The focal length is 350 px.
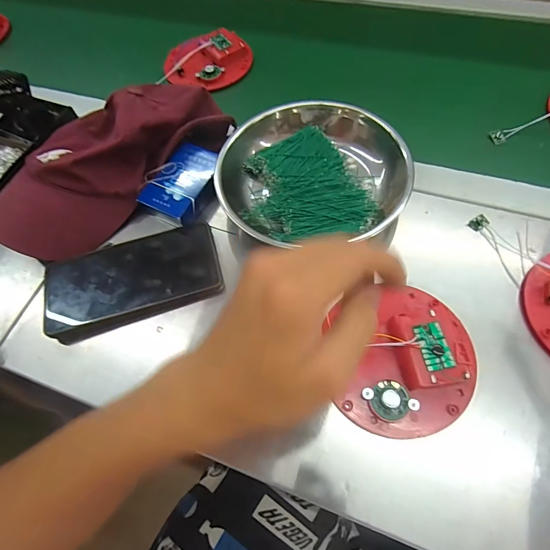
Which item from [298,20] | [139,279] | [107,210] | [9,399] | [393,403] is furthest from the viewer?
[9,399]

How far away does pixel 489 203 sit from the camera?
0.355m

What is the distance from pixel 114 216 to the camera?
1.222ft

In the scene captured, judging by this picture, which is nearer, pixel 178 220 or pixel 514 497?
pixel 178 220

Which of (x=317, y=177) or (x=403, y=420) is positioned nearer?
(x=403, y=420)

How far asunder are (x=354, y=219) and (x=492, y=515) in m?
0.371

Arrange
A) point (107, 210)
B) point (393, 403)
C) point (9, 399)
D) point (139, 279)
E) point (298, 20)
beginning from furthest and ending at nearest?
point (9, 399), point (298, 20), point (107, 210), point (139, 279), point (393, 403)

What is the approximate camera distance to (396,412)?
0.262 metres

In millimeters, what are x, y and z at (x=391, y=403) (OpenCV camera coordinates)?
(87, 95, 260)

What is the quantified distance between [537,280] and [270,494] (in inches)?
12.07

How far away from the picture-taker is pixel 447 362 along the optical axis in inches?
10.30

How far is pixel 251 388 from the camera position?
16.4 centimetres

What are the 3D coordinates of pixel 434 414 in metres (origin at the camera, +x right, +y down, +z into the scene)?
(0.121, 0.106, 0.265)

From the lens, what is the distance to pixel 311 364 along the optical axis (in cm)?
16.2

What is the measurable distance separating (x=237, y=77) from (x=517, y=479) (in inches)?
23.50

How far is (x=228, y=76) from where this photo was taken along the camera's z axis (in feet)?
1.569

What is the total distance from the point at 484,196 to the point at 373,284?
0.258 meters

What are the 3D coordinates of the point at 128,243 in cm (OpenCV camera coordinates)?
(-14.6, -3.2, 35.1)

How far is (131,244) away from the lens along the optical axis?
1.146 feet

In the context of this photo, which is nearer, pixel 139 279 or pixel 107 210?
pixel 139 279

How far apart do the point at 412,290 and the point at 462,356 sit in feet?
0.221

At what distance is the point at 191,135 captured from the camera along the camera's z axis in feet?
1.320
